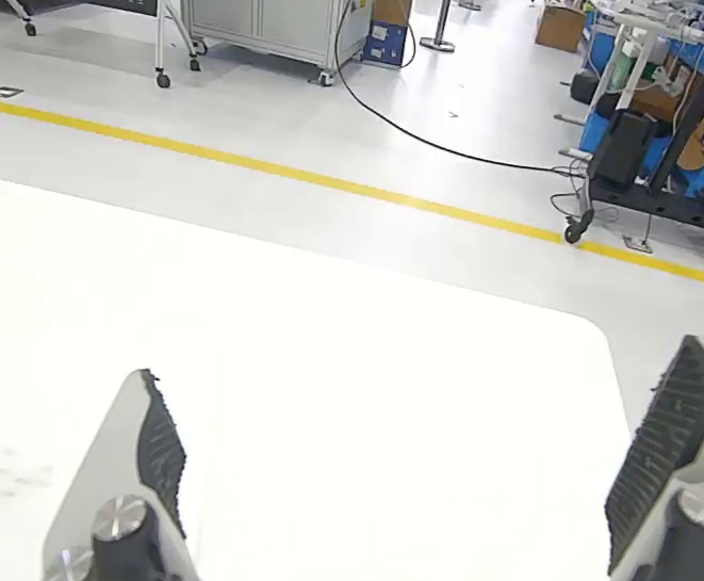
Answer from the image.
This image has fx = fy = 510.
What distance separates pixel (48, 175) from the camera, in inches? -> About 76.5 inches.
What's the front-to-back distance from pixel (510, 465) to pixel (549, 371), relative to the camera, in inches? -> About 3.3 inches.
need distance pixel (53, 449) to pixel (77, 370)
I need it in inches. -> About 2.6 inches.
Which is further off, pixel (77, 370) or pixel (53, 449)? -> Pixel (77, 370).
